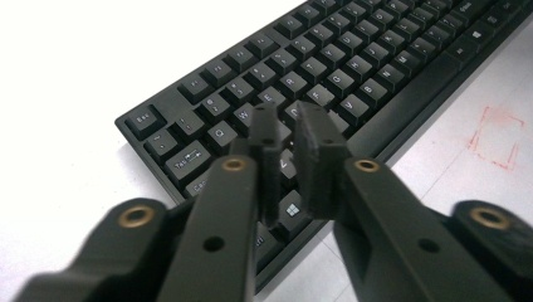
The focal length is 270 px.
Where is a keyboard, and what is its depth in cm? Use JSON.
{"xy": [371, 58], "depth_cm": 18.4}
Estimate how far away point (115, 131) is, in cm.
17.9
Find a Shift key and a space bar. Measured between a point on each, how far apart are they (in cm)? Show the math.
Shift key: pixel (187, 164), depth ≈ 14.6 cm
Space bar: pixel (391, 120), depth ≈ 16.2 cm
Gap across the image ≈ 11.9 cm
Depth gap = 16.2 − 14.6 = 1.6 cm
Total distance = √(gap across the image² + depth gap²) = √(11.9² + 1.6²) = 12.0 cm
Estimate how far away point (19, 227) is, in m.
0.148
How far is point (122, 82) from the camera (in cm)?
20.0
